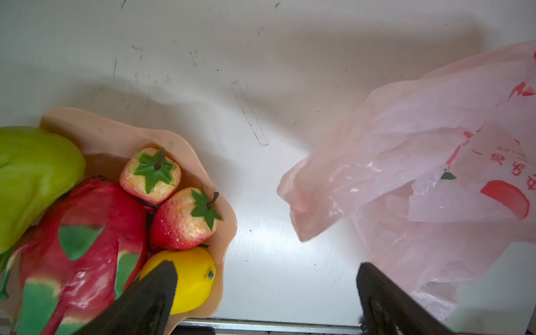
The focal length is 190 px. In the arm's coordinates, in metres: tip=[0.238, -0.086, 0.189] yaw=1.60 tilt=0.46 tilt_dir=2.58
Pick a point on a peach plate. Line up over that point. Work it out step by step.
Peach plate: pixel (228, 229)
Spot straight below the gripper: (234, 193)
Gap right in the image: about -0.013 m
Gap up in the image: about -0.026 m
Image right, in the arm's axes = (cos(yaw), sin(yaw)) = (cos(1.60), sin(1.60)) = (-0.029, 1.000)
Image up, in the arm's axes = (-sin(yaw), cos(yaw)) = (-1.000, -0.029)
Move = gap right * image right + gap up * image up = -0.013 * (-0.029, 1.000) + (-0.026) * (-1.000, -0.029) = (0.026, -0.012) m
Target = tip + move = (0.238, -0.086) + (0.026, -0.012) = (0.264, -0.098) m
Length of the move = sqrt(0.026^2 + (-0.012)^2) = 0.029 m
Lined up before moving (within 0.02 m)? 0.029 >= 0.02, so no
